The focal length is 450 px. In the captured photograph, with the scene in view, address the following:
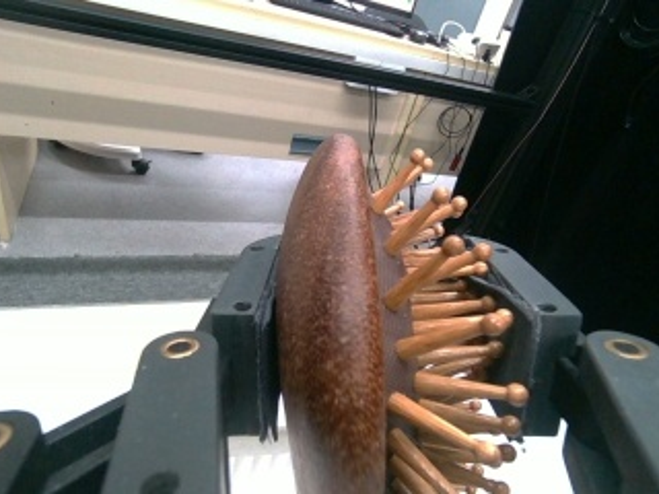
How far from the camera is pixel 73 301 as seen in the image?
1.164 metres

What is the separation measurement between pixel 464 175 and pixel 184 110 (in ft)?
2.737

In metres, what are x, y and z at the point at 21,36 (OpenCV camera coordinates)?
(-0.701, -0.481, 1.009)

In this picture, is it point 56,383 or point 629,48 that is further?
point 629,48

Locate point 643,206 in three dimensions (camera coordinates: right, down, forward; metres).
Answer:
(0.828, -0.106, 1.168)

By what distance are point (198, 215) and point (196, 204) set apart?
67mm

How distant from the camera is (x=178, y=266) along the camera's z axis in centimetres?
137.6

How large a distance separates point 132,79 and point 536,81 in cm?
106.1

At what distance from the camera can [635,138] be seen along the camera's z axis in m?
1.181

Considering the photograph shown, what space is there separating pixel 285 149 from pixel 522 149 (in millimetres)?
699

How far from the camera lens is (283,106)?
1316 mm

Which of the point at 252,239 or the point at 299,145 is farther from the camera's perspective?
the point at 252,239

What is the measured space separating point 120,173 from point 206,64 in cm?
74.4

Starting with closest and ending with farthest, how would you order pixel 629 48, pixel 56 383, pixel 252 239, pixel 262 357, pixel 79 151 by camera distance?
pixel 262 357, pixel 56 383, pixel 629 48, pixel 252 239, pixel 79 151

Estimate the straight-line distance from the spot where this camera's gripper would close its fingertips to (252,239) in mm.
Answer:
1493

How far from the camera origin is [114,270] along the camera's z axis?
1.292 meters

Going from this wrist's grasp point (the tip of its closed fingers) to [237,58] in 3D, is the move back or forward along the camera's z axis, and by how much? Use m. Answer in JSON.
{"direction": "forward", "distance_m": 0.769}

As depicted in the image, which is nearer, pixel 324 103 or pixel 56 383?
pixel 56 383

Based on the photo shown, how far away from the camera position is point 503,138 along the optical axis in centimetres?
126.8

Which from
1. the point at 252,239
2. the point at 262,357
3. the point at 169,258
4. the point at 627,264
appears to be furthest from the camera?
the point at 252,239

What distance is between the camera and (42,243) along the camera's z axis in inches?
50.94

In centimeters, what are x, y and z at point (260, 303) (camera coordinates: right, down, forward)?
(-1.3, 1.0, 8.2)

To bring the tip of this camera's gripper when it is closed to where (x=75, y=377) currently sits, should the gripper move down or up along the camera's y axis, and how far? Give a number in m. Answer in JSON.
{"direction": "down", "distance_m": 0.084}

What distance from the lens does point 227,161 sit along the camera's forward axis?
2.024 meters

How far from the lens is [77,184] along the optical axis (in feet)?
5.203

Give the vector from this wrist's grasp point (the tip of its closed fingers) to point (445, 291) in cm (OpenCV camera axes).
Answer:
(1.6, 0.2, -1.4)

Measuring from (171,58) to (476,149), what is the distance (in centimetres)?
87.0
